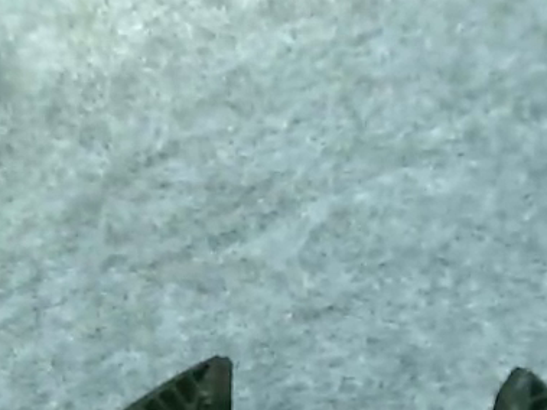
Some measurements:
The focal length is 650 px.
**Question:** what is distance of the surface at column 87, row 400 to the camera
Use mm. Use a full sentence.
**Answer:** The surface at column 87, row 400 appears at a camera distance of 133 mm.

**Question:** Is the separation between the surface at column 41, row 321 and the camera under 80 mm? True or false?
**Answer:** false

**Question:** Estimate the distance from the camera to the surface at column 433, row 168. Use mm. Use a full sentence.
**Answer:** The range from the camera to the surface at column 433, row 168 is 132 mm.

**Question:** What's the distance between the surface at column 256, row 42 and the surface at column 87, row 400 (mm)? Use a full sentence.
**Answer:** The surface at column 256, row 42 and the surface at column 87, row 400 are 82 mm apart.

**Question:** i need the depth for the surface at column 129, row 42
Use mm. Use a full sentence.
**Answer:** In this image, the depth of the surface at column 129, row 42 is roughly 140 mm.

